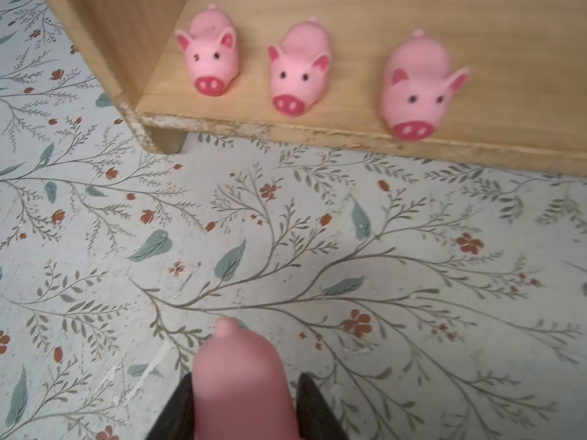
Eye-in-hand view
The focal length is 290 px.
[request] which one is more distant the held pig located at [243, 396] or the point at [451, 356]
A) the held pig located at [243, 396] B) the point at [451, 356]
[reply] B) the point at [451, 356]
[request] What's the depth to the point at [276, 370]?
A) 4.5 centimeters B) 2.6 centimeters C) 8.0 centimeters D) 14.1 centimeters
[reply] C) 8.0 centimeters
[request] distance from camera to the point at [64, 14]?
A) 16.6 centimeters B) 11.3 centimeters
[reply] B) 11.3 centimeters
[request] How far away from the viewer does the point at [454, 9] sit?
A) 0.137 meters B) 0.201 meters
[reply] B) 0.201 meters
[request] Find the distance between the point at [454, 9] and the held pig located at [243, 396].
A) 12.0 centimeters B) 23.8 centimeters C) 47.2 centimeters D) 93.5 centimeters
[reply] B) 23.8 centimeters
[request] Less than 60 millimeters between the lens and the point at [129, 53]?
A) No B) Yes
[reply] A) No
